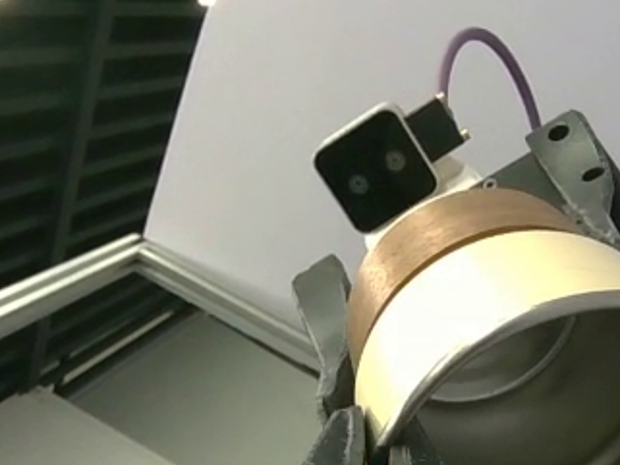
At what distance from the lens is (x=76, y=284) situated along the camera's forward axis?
84.7 centimetres

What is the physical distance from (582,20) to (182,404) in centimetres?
314.7

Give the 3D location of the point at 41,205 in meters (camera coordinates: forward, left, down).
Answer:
(2.978, 0.996, -0.090)

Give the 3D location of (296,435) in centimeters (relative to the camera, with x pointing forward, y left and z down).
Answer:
(355.0, 6.6, 96.4)

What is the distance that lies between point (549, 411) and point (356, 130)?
0.562 ft

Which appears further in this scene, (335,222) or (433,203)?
(335,222)

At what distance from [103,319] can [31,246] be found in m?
0.81

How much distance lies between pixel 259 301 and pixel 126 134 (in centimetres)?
244.4

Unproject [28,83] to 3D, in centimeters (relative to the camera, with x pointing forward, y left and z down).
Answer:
(263.7, 90.7, -47.0)

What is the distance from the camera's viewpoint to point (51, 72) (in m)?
2.71

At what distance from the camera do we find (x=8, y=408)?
3.22 meters

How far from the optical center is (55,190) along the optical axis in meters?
2.94

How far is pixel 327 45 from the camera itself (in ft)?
2.67

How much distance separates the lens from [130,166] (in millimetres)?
3337

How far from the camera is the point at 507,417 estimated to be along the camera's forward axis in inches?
7.13

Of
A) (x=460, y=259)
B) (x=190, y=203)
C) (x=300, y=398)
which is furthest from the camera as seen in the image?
(x=300, y=398)

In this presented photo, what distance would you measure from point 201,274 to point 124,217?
2.60 metres

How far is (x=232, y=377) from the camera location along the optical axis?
150.84 inches

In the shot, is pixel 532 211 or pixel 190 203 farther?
pixel 190 203

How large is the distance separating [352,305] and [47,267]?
9.961ft

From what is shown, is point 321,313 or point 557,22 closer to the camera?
point 321,313

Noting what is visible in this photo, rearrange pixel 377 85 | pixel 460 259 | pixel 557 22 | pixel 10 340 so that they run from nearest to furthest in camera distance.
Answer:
pixel 460 259 < pixel 557 22 < pixel 377 85 < pixel 10 340

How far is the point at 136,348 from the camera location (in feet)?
12.63
